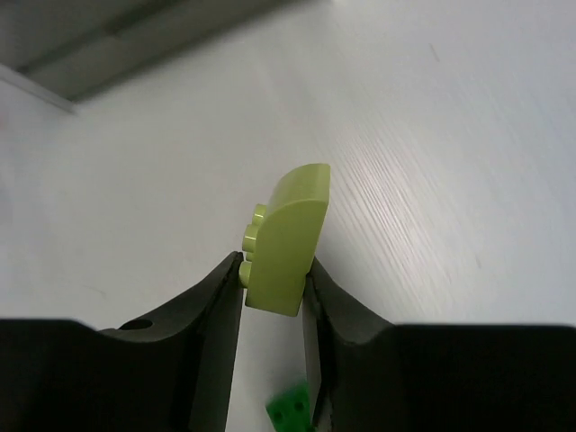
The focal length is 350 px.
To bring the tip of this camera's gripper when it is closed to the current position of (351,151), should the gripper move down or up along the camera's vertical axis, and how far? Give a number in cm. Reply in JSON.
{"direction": "up", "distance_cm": 6.8}

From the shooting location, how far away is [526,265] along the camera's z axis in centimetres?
22.6

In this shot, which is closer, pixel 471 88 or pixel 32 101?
pixel 471 88

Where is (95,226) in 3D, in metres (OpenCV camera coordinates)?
(-0.168, 0.004, 0.305)

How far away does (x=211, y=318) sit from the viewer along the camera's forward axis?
83mm

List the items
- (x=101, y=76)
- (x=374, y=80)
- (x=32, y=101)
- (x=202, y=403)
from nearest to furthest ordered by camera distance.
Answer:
(x=202, y=403)
(x=374, y=80)
(x=101, y=76)
(x=32, y=101)

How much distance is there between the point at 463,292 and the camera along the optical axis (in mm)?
232

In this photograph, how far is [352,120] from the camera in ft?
0.863

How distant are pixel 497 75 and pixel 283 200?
218 millimetres

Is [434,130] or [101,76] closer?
[434,130]

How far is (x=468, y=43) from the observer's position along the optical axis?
24.9cm

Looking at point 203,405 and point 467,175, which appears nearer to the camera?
point 203,405

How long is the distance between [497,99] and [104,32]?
11.24 inches

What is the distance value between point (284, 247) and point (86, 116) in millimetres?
294

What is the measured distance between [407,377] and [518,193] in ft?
0.813

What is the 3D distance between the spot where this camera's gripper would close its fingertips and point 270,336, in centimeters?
12.9

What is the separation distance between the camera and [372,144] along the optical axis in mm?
258

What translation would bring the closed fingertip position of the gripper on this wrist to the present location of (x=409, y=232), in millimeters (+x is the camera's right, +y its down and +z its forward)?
(90, -9, 95)

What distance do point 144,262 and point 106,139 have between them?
0.117m

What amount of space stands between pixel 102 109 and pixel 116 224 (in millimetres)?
108

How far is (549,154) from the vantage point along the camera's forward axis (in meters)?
0.230

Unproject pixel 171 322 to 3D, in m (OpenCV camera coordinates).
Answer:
(-0.025, 0.022, 0.076)

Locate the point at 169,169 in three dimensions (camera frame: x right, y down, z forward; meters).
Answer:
(-0.099, -0.043, 0.294)

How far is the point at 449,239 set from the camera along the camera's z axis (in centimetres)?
23.8

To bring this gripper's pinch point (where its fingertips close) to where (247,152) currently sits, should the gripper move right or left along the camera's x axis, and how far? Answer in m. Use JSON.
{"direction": "left", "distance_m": 0.026}

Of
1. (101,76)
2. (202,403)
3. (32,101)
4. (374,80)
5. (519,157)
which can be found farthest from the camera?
(32,101)

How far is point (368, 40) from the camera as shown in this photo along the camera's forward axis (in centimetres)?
26.7
